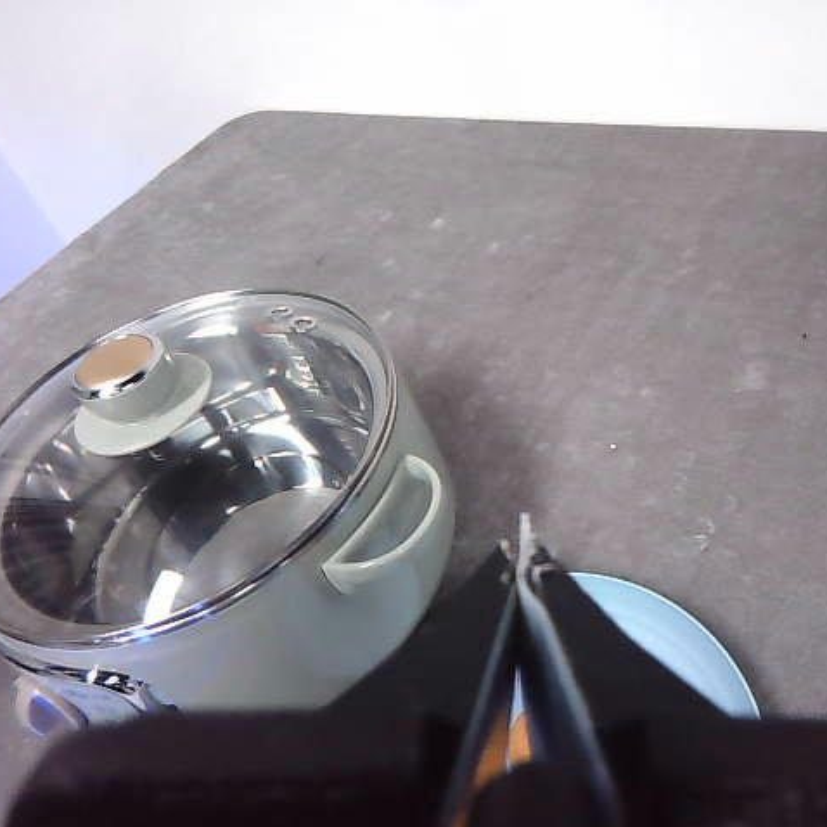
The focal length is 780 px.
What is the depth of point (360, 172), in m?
0.867
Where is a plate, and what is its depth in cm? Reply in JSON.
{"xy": [680, 647], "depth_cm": 40.7}
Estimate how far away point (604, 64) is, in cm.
79.2
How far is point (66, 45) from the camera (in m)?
1.126
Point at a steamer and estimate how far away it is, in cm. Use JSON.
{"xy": [369, 580], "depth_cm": 37.6}
